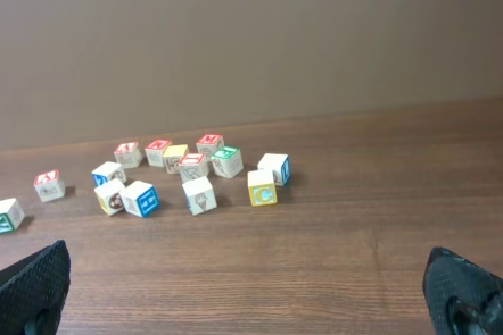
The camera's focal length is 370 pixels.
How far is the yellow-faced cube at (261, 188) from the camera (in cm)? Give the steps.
Actual size: about 3.9 cm
Edge pixels: (259, 171), (264, 204)
Apparent size = sqrt((264 - 259)^2 + (204 - 171)^2) = 33 px
Distance = focal length * actual size / apparent size = 370 * 3.9 / 33 = 43.7 cm
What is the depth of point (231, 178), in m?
0.491
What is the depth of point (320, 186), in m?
0.443
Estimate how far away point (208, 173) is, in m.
0.514
